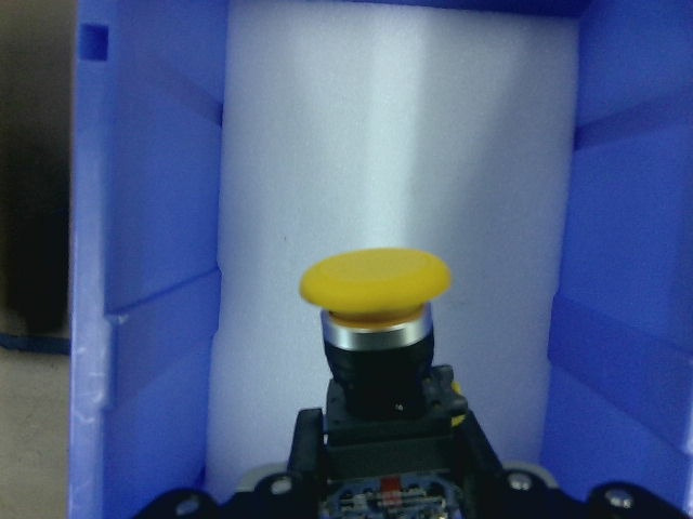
Depth of the yellow-capped button from the viewer, in cm? Answer in JSON.

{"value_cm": 13.3}

